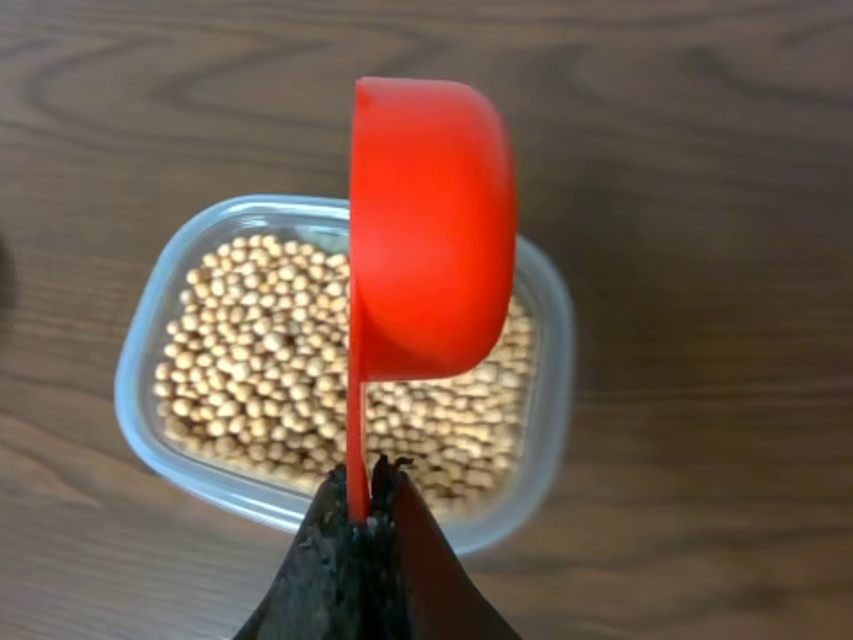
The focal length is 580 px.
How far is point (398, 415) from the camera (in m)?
0.228
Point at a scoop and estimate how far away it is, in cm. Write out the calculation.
Position in the image: (432, 168)
Edges: (350, 300), (507, 302)
Apparent size = √((507 - 350)² + (302 - 300)²) = 157 px
True size ≈ 2.9 cm
Depth = focal length × true size / apparent size = 580 × 2.9 / 157 = 10.7 cm
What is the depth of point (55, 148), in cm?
36.9
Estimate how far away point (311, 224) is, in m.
0.236
